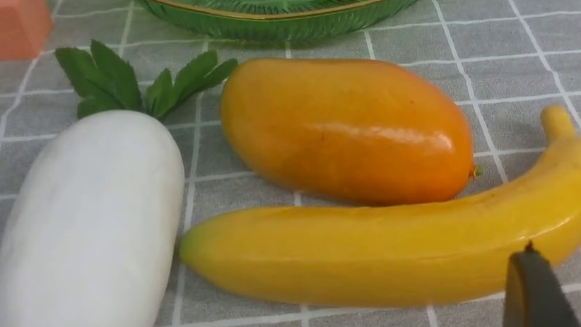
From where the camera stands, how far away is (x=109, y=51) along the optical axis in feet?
1.074

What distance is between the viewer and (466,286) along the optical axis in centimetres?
22.8

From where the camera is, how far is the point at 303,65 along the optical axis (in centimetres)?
28.5

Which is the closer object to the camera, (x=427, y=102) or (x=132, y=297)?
(x=132, y=297)

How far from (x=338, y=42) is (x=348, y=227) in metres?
0.175

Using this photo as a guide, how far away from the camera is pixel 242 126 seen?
10.95 inches

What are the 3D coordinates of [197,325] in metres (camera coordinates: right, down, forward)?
(-0.035, 0.062, 0.252)

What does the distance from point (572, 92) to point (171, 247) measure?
8.82 inches

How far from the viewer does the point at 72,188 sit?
0.771ft

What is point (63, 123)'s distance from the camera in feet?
1.132

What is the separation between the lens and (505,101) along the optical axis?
0.332 metres

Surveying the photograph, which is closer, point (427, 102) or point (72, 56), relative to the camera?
point (427, 102)

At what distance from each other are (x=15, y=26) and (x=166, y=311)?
0.208 meters

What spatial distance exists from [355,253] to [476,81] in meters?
0.160

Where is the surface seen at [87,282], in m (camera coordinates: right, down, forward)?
(-0.063, 0.038, 0.211)

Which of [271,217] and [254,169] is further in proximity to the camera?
[254,169]

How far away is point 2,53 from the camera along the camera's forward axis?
1.276 ft

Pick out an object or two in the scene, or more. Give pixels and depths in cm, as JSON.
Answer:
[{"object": "radish", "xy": [90, 245], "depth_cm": 21.9}]
